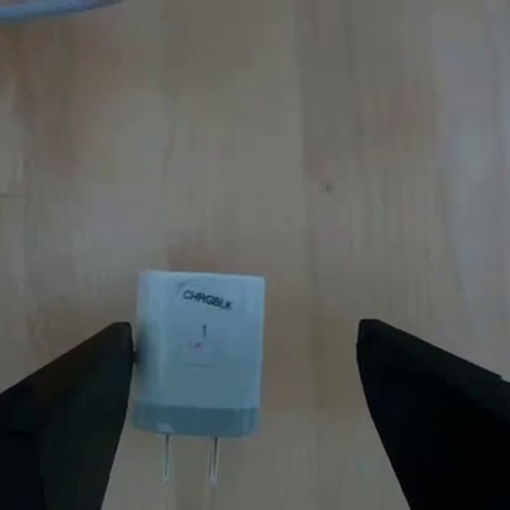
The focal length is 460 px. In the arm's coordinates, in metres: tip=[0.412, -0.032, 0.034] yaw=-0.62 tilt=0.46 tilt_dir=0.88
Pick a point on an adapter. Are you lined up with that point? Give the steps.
Adapter: pixel (199, 353)
Spot straight below the gripper: (243, 332)
Gap right in the picture ~ -0.012 m
Gap up in the picture ~ -0.005 m
Picture right, in the arm's axes = (cos(yaw), sin(yaw)) = (cos(-0.62), sin(-0.62)) = (0.814, -0.581)
Picture up, in the arm's axes = (-sin(yaw), cos(yaw)) = (0.581, 0.814)
Move = gap right * picture right + gap up * picture up = -0.012 * (0.814, -0.581) + (-0.005) * (0.581, 0.814) = (-0.013, 0.003) m
Target = tip + move = (0.412, -0.032) + (-0.013, 0.003) = (0.399, -0.029) m
Distance to move = sqrt((-0.013)**2 + 0.003**2) = 0.013 m
Lined up (within 0.02 m)? 0.013 < 0.02, so yes
